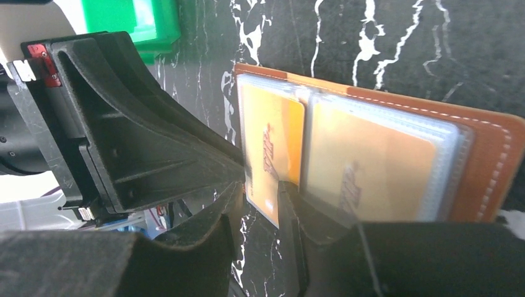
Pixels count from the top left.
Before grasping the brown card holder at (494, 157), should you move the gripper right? yes
